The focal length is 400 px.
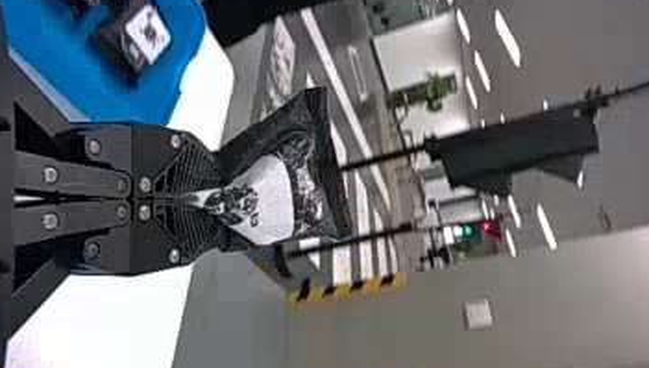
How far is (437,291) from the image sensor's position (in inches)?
89.44

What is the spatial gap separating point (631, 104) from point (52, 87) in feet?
12.36

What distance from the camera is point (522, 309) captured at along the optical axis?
2022mm

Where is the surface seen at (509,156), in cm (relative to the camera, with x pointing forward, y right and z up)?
(188.1, 89.1, 13.3)

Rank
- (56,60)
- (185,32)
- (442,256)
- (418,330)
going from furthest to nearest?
(442,256), (418,330), (185,32), (56,60)

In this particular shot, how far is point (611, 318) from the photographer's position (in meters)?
1.83

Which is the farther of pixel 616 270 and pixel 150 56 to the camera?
pixel 616 270

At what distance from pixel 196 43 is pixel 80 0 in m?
0.16

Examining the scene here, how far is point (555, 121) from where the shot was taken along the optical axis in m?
1.83

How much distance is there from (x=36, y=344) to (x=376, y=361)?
6.661 feet

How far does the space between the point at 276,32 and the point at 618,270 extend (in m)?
3.33

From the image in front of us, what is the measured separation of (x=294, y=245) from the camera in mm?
2989

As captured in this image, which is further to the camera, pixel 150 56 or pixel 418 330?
pixel 418 330

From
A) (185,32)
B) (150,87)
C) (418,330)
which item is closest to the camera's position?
(150,87)

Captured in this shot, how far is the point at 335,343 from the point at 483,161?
4.331 ft

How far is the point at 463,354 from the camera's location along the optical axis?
2006 millimetres

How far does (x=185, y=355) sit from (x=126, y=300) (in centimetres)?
132.8

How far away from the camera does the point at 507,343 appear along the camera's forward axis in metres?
1.96

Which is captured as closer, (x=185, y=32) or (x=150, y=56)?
(x=150, y=56)

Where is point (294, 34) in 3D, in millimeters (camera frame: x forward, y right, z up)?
(4416, -313, 1619)

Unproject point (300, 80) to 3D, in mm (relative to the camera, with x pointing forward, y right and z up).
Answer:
(4182, -240, 1061)

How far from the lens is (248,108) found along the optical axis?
9.356 feet

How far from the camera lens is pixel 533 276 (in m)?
2.11
